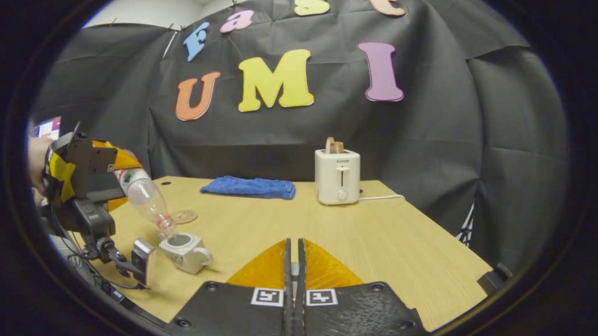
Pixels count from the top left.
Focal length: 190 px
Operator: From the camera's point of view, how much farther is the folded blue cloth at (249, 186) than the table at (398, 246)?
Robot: Roughly 38.9 cm.
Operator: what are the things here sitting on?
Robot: a light wooden table
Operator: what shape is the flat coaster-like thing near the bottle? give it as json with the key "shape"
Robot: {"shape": "round"}
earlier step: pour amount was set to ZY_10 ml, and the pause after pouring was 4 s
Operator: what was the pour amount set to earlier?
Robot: ZY_10 ml
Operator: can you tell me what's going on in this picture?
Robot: a gripper on the left is tipping a clear bottle over a pale container with a handle, with a toaster and a blue cloth further back and colourful letters hanging behind.
